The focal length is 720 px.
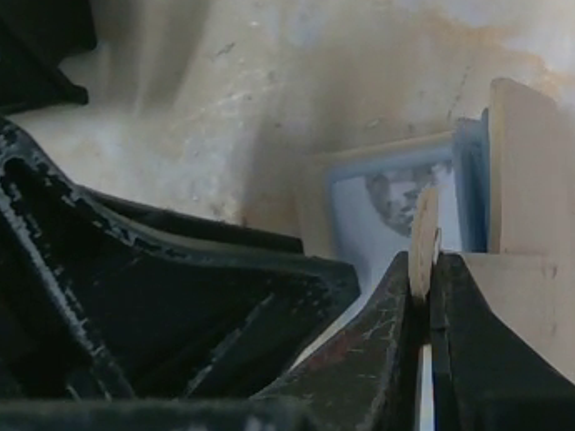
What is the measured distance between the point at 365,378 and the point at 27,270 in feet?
0.310

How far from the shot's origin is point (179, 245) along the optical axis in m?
0.179

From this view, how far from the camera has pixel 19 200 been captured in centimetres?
15.5

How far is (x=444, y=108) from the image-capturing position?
9.18 inches

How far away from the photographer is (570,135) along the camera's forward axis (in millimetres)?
216

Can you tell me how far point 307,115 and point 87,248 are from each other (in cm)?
10.7

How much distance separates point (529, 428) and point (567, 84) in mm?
206

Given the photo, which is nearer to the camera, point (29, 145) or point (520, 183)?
point (29, 145)

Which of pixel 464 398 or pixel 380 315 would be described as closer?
pixel 464 398

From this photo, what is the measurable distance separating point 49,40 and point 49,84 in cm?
2.0

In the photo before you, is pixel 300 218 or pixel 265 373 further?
pixel 300 218

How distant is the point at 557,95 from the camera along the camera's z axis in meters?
0.217

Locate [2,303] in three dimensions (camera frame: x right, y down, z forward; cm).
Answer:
(-5.4, 1.7, 15.9)

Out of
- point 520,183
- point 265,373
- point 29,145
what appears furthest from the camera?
point 265,373

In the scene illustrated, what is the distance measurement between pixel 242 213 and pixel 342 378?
0.603 ft

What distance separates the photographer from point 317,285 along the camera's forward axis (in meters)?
0.222

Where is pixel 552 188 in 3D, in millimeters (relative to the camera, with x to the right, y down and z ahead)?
(81, -8, 210)

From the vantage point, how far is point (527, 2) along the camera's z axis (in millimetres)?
219

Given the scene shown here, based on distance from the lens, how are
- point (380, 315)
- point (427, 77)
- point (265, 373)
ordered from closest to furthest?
1. point (380, 315)
2. point (265, 373)
3. point (427, 77)

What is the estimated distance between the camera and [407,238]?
24.2 cm

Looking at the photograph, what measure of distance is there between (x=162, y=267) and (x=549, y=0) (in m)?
0.142

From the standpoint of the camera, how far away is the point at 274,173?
26.0 centimetres

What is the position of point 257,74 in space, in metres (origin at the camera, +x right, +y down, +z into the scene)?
(-0.009, -0.050, 0.260)
